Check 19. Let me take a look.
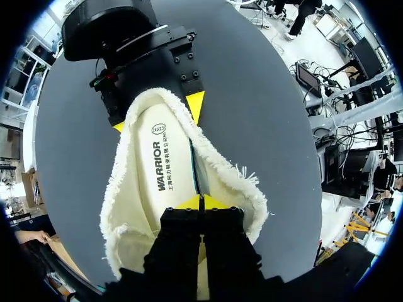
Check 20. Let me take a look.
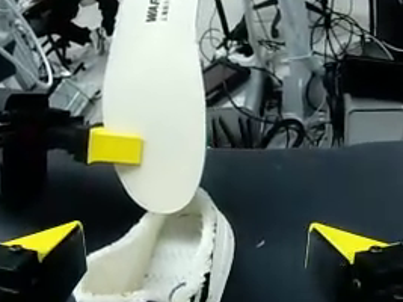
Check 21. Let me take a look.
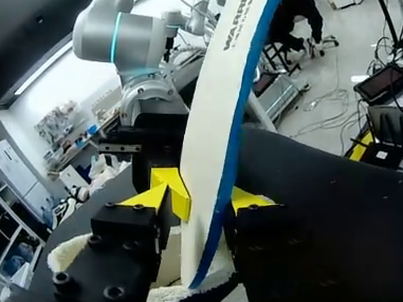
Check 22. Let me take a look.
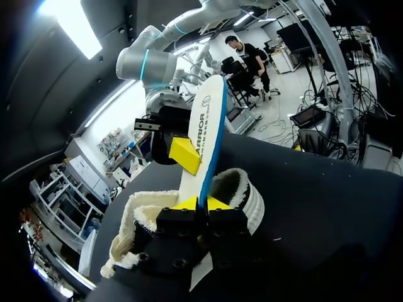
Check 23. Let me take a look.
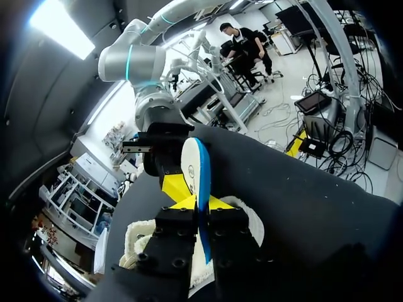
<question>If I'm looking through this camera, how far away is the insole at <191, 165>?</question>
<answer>Estimated at 12.7 centimeters.</answer>
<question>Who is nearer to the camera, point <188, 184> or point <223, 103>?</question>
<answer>Point <188, 184>, by the look of it.</answer>
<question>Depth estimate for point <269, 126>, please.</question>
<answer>That's 135.9 centimeters.</answer>
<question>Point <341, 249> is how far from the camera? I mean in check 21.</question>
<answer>Somewhere near 13.7 centimeters.</answer>
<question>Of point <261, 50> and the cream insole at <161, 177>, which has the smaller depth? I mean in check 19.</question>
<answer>It looks like the cream insole at <161, 177> is nearer.</answer>
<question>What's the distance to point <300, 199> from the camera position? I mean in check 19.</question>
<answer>It's roughly 16.2 centimeters from the lens.</answer>
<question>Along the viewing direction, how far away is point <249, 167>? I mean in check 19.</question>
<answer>I'd say 16.2 centimeters.</answer>
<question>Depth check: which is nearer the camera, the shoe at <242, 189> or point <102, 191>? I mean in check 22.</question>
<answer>That would be the shoe at <242, 189>.</answer>
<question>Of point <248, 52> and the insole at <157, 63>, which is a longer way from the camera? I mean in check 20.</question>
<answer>Point <248, 52> is more distant.</answer>
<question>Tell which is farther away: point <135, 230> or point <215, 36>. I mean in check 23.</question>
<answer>It's point <215, 36>.</answer>
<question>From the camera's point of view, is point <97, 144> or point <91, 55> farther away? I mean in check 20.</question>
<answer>That's point <91, 55>.</answer>
